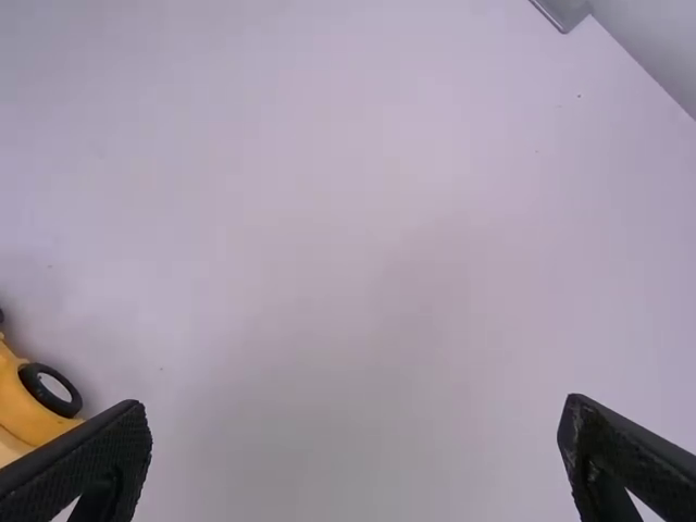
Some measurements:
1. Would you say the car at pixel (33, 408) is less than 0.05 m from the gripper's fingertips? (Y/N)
N
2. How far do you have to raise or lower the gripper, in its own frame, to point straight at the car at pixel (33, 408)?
0.039 m down
